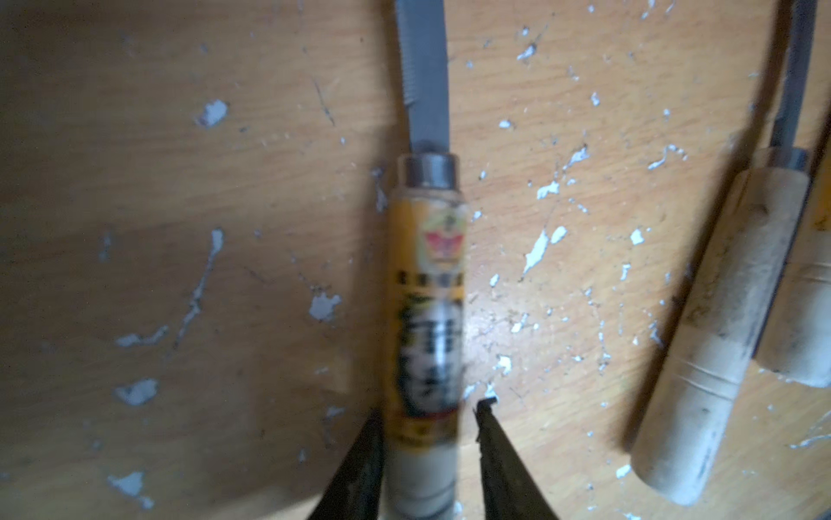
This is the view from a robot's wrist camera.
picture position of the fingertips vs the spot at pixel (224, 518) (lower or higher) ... higher
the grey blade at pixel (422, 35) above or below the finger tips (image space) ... above
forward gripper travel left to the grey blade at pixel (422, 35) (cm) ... 2.5
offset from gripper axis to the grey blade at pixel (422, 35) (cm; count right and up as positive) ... (-0.1, 10.3)
